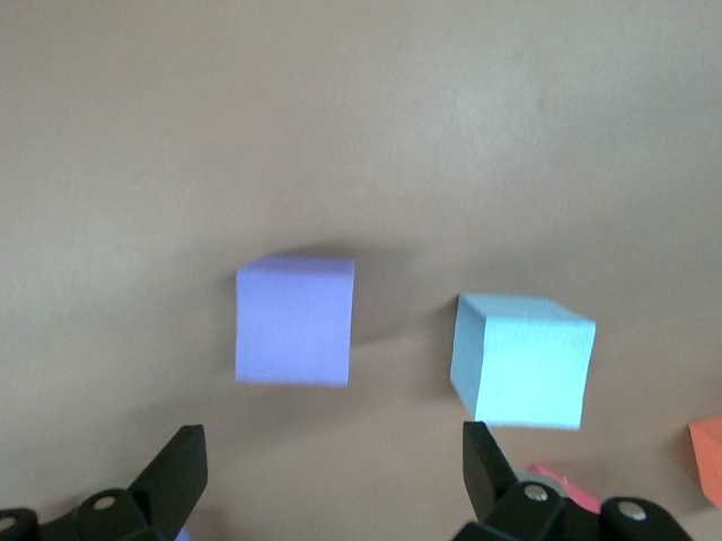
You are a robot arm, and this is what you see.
If a zoomed-in crop is centered on the purple block near <295, 298> and I want it on the pebbly light blue cube near <522, 348> instead, which way do I slide the crop, left or right? right
Facing the camera, which way do I nudge the pebbly light blue cube near <522, 348> so it gets nearer the purple block near <295, 298>, my left or right? right
